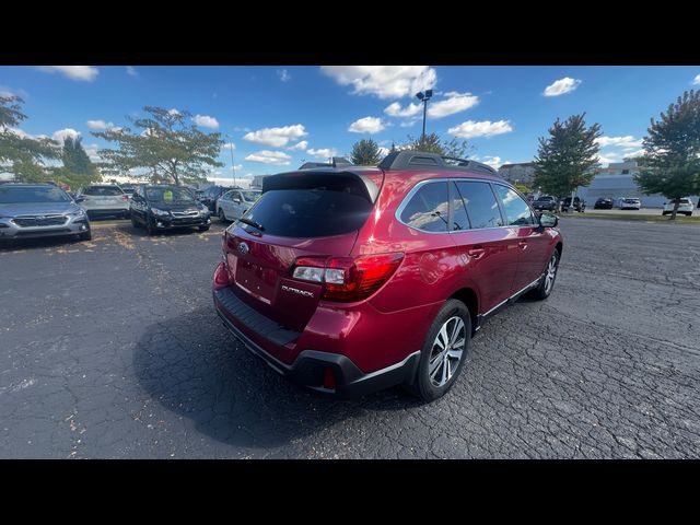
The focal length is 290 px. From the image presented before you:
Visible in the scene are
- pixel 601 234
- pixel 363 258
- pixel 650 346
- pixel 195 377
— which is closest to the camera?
pixel 363 258

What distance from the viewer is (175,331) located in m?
3.34

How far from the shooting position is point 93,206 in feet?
42.2

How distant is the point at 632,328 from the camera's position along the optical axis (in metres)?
3.60

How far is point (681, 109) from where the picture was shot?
22.1 meters

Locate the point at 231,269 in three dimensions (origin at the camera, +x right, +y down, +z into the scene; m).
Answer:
(-1.09, 0.07, 2.62)

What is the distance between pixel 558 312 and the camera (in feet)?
13.4

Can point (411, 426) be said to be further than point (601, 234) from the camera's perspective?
No

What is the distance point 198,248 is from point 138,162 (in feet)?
86.6

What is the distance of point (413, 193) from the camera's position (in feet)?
6.95

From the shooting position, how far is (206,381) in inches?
98.6

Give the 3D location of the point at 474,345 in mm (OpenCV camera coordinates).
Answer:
(1383, 920, 3188)

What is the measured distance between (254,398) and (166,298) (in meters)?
2.92

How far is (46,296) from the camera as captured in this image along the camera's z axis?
431cm

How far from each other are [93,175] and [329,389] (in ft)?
160

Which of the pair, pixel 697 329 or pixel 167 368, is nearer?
pixel 167 368

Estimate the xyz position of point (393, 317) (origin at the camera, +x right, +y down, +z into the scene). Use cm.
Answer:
(28, 35, 184)

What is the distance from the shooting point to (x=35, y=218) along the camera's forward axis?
707 centimetres

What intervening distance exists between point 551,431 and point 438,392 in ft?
2.59

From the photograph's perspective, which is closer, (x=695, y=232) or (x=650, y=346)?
(x=650, y=346)

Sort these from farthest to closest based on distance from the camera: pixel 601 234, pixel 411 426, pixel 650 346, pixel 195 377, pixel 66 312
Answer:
1. pixel 601 234
2. pixel 66 312
3. pixel 650 346
4. pixel 195 377
5. pixel 411 426

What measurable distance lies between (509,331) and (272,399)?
111 inches

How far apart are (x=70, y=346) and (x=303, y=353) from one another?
2.98 meters
